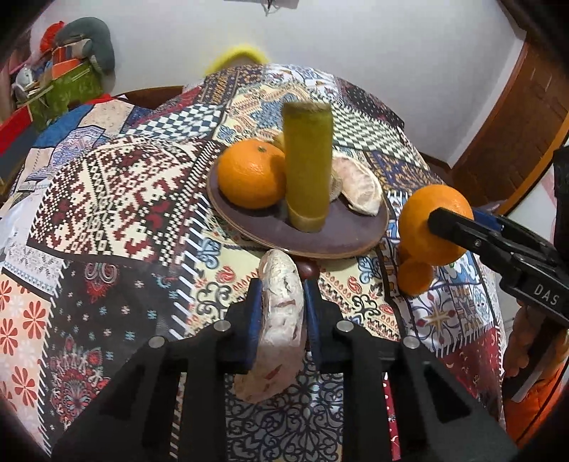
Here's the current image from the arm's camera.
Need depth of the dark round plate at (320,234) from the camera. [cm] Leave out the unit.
19.7

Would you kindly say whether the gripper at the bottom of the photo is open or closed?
The gripper is partly closed, with its fingers on either side of an object.

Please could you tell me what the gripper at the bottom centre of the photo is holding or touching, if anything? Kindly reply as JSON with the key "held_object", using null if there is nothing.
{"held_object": "pale pinkish, elongated object that looks like a peeled citrus segment"}

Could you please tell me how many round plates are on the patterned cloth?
One plate

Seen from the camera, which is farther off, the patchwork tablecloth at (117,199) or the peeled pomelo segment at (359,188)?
peeled pomelo segment

